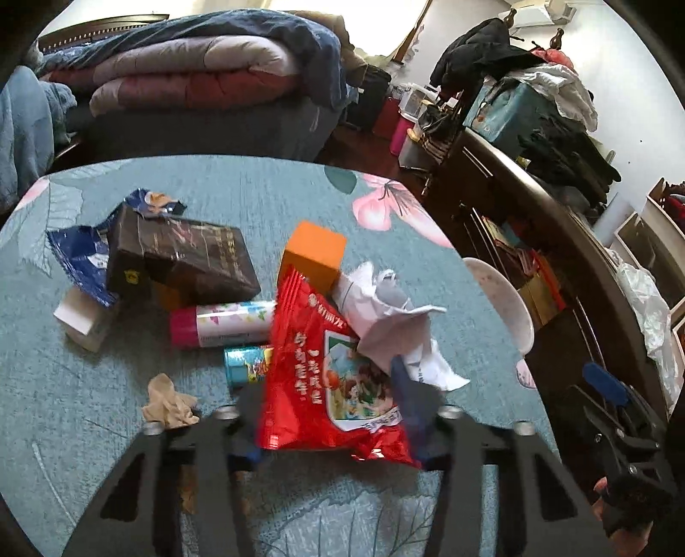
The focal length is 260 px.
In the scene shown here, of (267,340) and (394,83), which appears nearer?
(267,340)

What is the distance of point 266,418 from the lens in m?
0.080

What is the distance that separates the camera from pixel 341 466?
116 mm

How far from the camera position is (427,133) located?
143.2 cm

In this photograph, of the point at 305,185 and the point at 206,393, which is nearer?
the point at 206,393

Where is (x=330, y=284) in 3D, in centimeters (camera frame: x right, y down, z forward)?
(-0.5, -0.6, 16.3)

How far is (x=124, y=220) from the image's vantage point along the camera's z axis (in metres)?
0.094

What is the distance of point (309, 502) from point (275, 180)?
11.30 inches

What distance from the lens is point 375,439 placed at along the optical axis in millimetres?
111

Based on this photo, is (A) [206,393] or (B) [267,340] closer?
(A) [206,393]

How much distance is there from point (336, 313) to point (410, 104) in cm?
241.2

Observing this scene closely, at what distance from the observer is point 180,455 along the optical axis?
5.7cm

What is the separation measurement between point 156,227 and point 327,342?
0.353 feet

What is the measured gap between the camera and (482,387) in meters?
0.179

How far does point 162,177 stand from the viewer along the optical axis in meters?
0.210

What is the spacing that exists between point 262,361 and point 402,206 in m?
0.275

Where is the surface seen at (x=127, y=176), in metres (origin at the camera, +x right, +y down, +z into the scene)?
(-0.229, -0.128, 0.195)

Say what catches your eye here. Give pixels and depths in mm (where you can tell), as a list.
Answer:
- beige crumpled scrap (167,403)
- red snack bag (326,369): 122 mm
- teal floral tablecloth (257,202): 229 mm
- blue wrapper (77,257)
